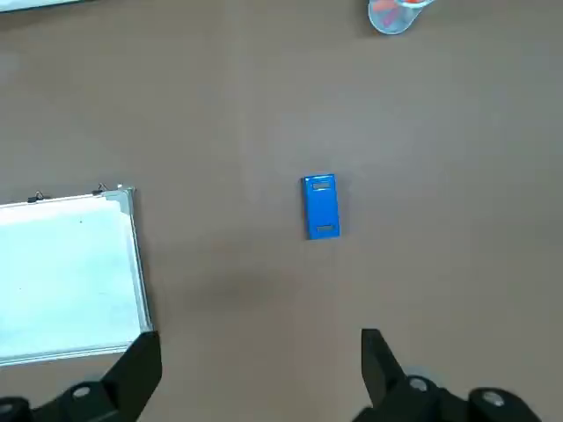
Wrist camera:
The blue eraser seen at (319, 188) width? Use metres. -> 0.054 metres
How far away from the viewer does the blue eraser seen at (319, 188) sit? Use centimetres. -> 57.7 centimetres
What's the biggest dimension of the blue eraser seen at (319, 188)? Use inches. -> 4.2 inches
